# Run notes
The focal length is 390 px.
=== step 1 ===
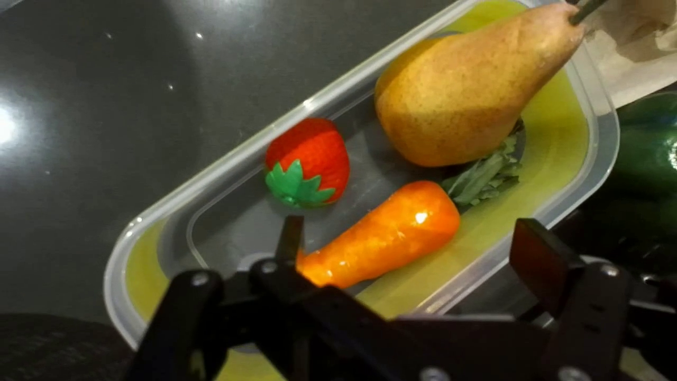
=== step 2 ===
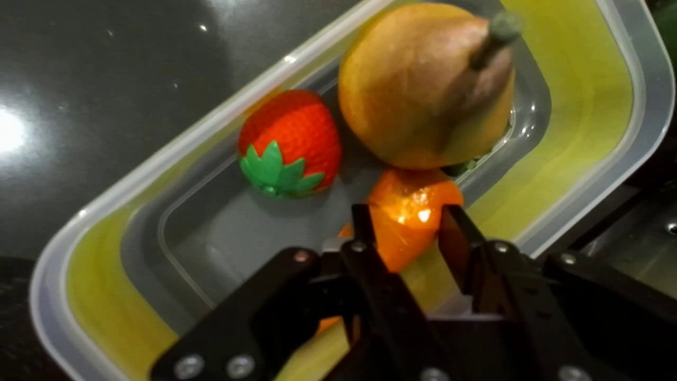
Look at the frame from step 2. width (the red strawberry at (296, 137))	0.04m
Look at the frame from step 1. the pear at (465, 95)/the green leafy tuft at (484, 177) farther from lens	the green leafy tuft
